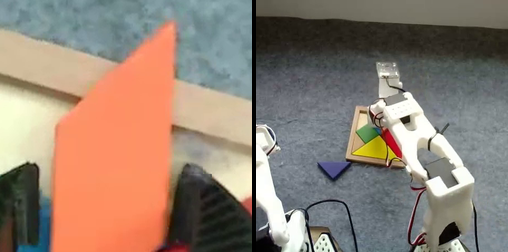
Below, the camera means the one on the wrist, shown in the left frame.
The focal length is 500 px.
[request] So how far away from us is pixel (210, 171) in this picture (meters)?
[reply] 0.128 meters
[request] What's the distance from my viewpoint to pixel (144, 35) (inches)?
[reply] 4.9 inches
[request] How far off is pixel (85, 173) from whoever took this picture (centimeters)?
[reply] 11.0 centimeters
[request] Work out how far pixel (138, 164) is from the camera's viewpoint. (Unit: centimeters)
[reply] 11.2 centimeters
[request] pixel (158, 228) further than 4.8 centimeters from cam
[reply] yes
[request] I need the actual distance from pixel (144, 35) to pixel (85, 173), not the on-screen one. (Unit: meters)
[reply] 0.038 meters
